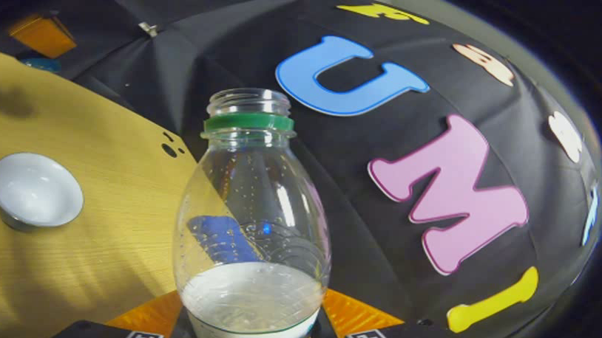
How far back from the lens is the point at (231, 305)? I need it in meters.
0.067 meters

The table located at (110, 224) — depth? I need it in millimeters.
169 millimeters

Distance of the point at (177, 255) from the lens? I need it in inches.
2.8 inches

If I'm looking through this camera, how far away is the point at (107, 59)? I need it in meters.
0.384 meters

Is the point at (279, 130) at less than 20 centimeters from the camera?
yes

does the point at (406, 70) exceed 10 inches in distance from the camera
yes

